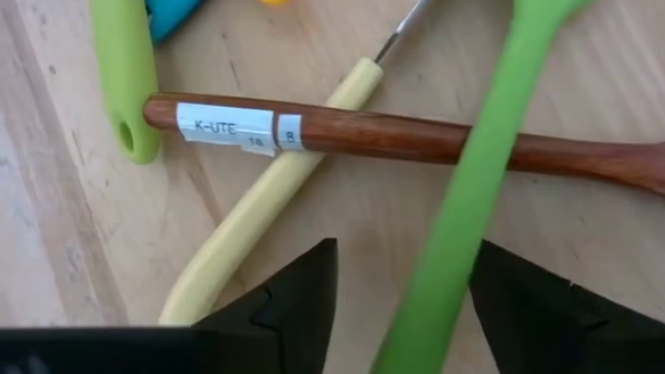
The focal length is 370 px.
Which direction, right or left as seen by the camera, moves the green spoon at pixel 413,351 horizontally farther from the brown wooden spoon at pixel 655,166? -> left
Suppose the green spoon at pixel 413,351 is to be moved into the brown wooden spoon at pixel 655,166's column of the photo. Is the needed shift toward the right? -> yes
